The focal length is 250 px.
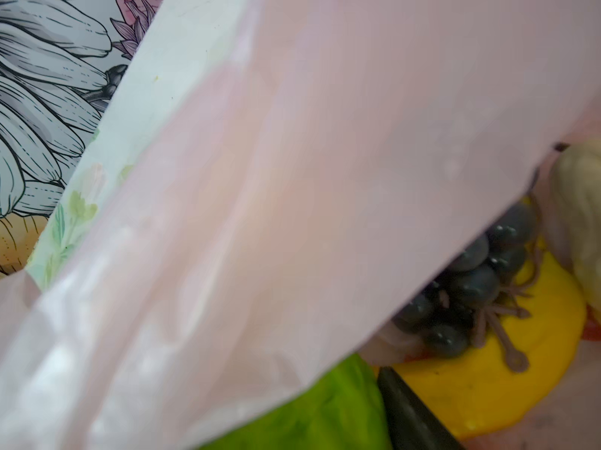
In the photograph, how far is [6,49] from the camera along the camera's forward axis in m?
0.250

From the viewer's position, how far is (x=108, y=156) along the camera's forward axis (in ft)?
0.866

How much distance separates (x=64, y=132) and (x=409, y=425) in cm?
44.0

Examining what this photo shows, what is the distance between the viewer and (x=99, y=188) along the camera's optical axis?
260 mm

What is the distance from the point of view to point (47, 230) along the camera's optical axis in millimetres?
279

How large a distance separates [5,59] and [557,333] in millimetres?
478

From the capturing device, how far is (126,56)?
333 millimetres

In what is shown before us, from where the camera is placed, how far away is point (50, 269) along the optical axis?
26.3 centimetres

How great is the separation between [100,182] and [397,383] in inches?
12.50

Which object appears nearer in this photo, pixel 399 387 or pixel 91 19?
pixel 399 387

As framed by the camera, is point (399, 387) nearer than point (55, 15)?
Yes

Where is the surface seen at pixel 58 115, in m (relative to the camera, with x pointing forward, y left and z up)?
(0.300, 0.297, 0.126)

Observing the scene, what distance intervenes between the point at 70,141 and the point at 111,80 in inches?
3.66

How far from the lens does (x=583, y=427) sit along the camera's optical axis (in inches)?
4.30

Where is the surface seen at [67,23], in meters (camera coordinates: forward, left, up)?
(0.279, 0.259, 0.210)

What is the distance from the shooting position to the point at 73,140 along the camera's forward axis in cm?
32.1

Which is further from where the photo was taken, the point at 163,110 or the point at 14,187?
the point at 14,187
